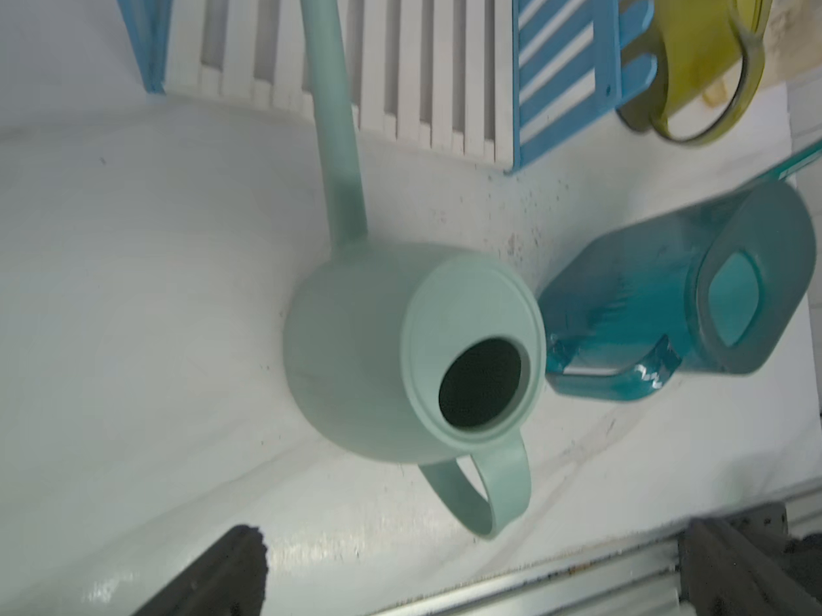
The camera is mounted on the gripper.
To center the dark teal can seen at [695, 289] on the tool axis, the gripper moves 151 mm right and 38 mm down.
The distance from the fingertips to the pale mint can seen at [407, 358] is 98 mm.
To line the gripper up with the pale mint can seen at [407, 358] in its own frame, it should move 20 mm left and 23 mm down.
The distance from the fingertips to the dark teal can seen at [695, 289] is 240 mm.
